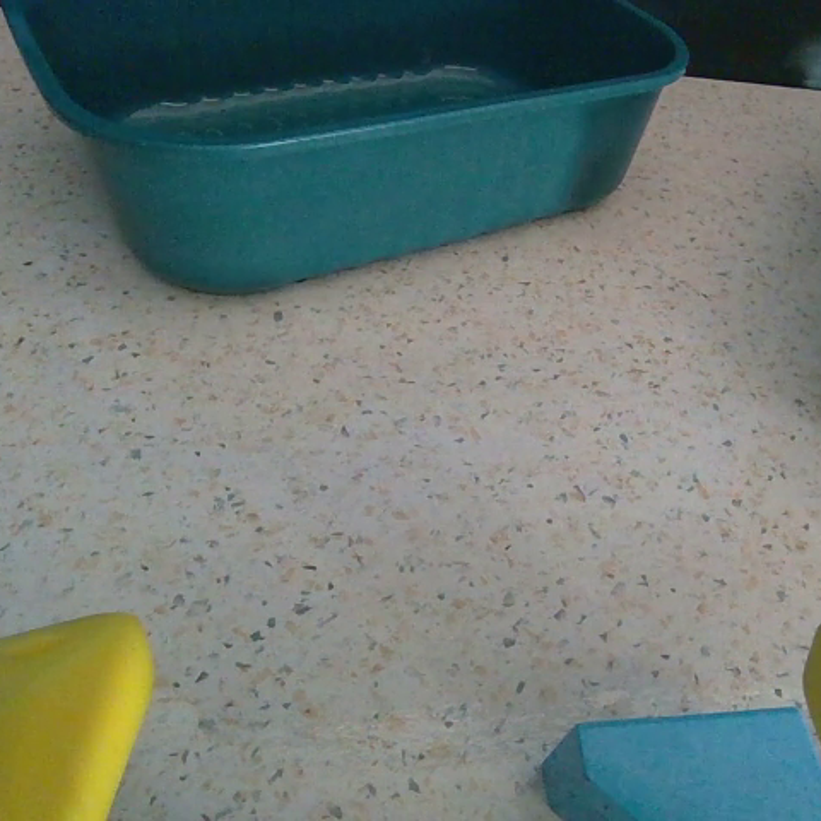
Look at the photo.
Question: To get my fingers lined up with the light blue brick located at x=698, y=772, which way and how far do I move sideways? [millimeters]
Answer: right 42 millimeters

